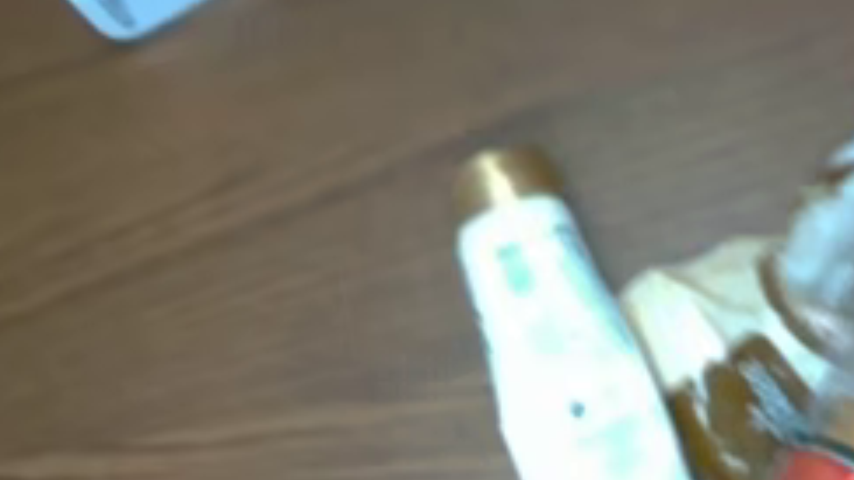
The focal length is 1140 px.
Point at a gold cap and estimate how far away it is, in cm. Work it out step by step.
Pixel: (505, 176)
Endpoints: (456, 189), (551, 165)
Size in the image = sqrt((551 - 456)**2 + (189 - 165)**2) = 98 px
Actual size ~ 4.1 cm
Distance from the camera = focal length * actual size / size in the image = 1140 * 4.1 / 98 = 47.7 cm
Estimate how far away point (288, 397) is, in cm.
51.4
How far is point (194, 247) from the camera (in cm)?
55.6
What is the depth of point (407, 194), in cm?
52.8
